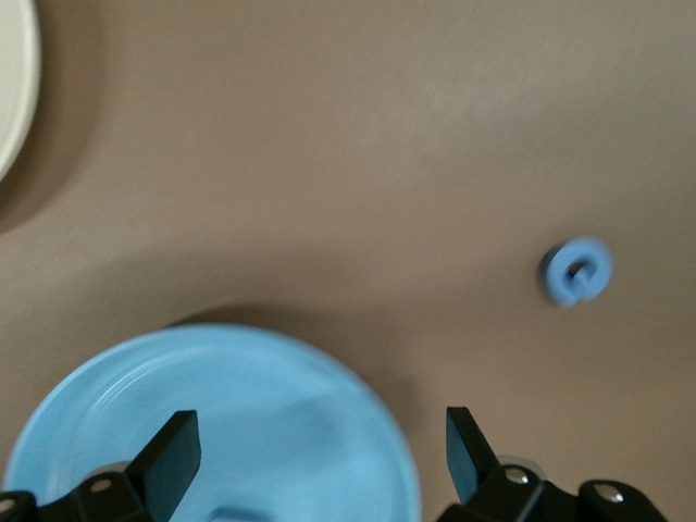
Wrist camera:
**If I'm looking through this camera, how far away is the spot at column 374, row 211 in cm? A rough figure will do.**
About 21 centimeters

**At what distance from the camera does the round blue letter at column 578, row 271 appear in cm? A rough figure will do.**
About 22 centimeters

**Is the gap between the camera and the spot at column 674, row 163 smaller than 12 centimeters? (yes/no)**
No

**Compute the depth of the spot at column 106, row 308 in camera coordinates. Give it in cm. A rough figure will do.**
About 21 centimeters

**Tell me how far into the scene the spot at column 632, row 458 sits, measured from the camera. Give it in cm. A rough figure will do.**
About 24 centimeters

